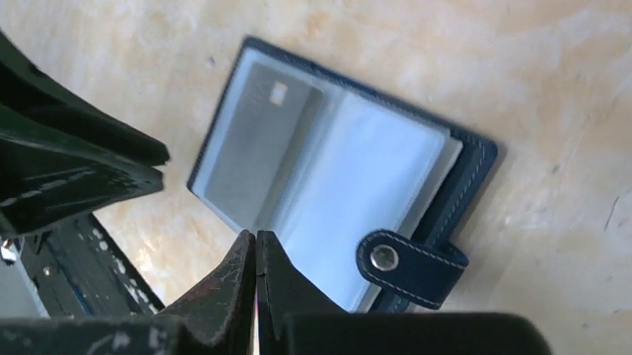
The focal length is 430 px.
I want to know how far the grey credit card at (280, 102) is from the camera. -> Close to 22.3 cm.
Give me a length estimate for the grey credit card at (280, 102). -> Around 8.4 cm, longest side.
